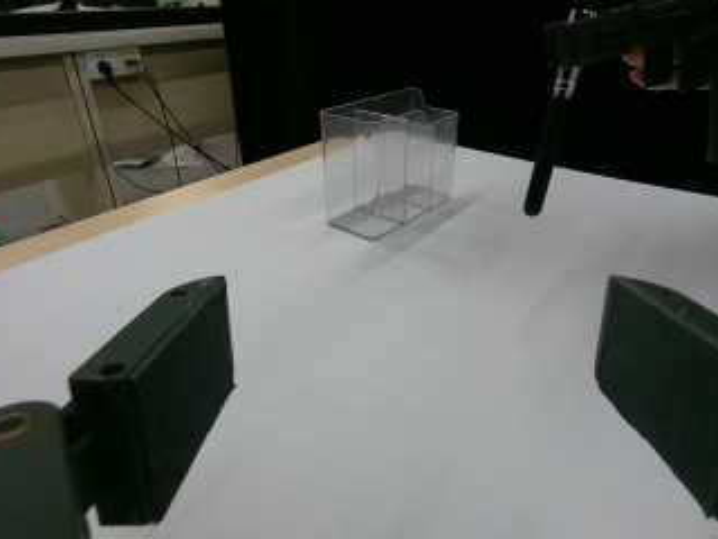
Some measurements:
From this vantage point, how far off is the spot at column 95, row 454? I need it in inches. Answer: 2.6
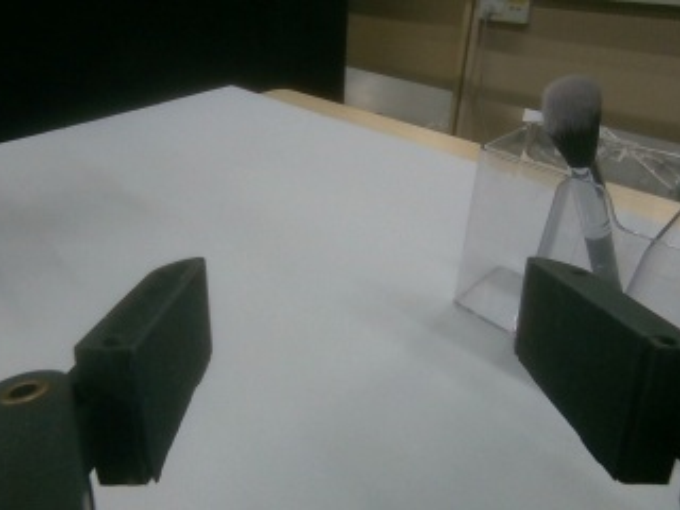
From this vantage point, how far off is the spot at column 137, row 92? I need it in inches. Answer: 40.9
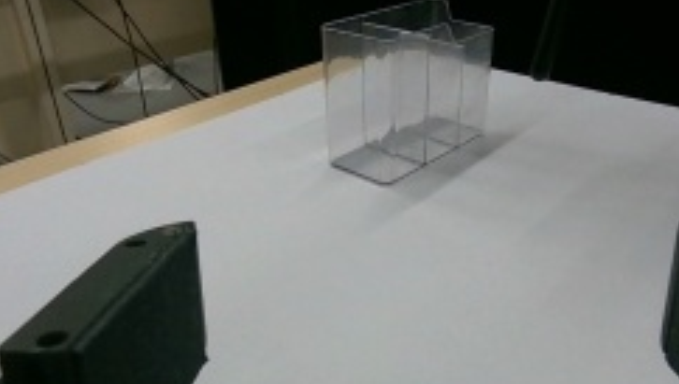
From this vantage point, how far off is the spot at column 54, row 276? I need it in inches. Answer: 13.2
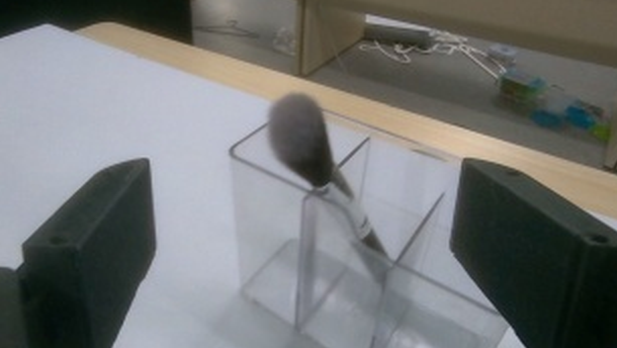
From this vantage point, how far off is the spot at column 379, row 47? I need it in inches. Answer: 86.6
